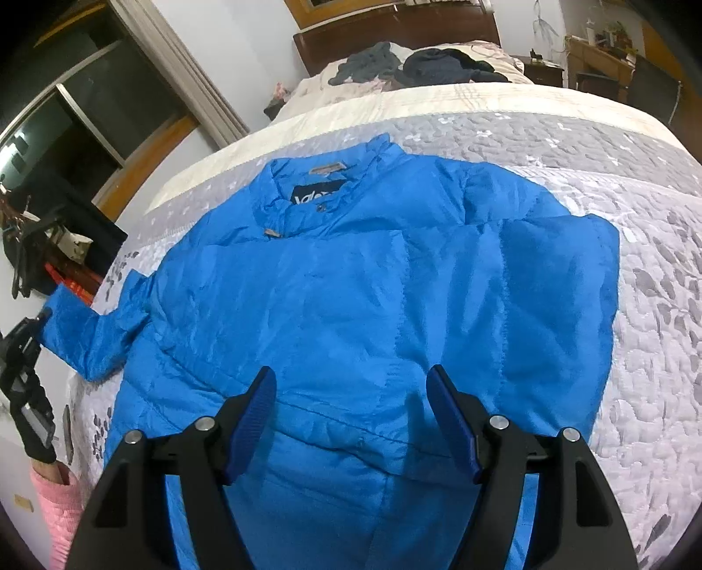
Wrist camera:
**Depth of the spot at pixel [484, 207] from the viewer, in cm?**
17.5

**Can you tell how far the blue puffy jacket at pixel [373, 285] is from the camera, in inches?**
6.9

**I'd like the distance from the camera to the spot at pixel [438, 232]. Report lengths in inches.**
6.9

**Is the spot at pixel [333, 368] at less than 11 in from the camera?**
yep

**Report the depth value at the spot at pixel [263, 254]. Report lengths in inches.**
9.0

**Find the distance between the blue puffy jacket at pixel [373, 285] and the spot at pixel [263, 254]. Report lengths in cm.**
11.1

